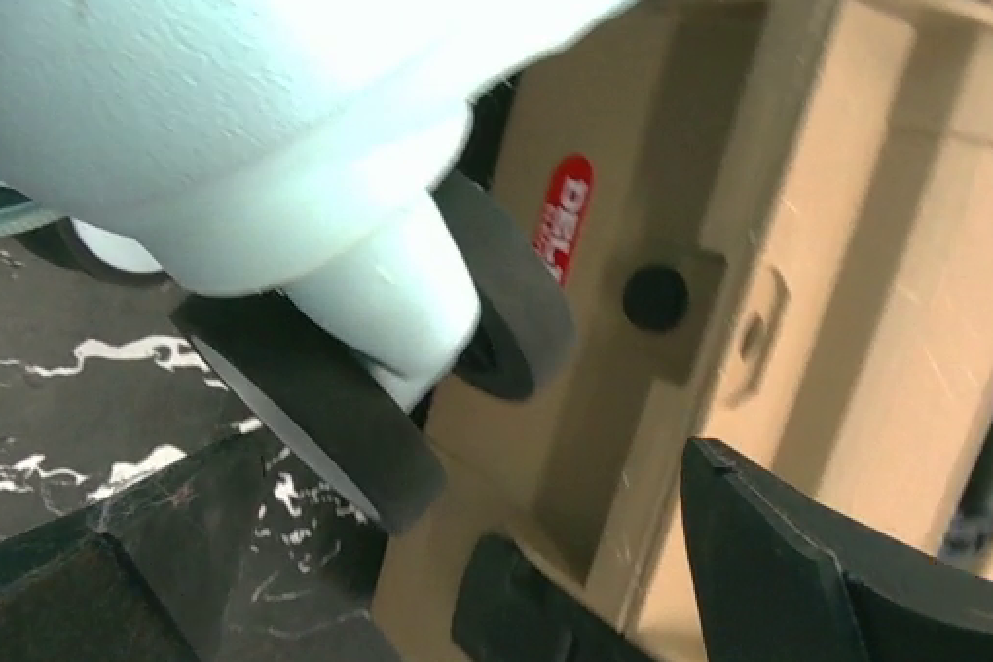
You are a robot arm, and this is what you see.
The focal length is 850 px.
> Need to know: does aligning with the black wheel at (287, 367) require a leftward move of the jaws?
Yep
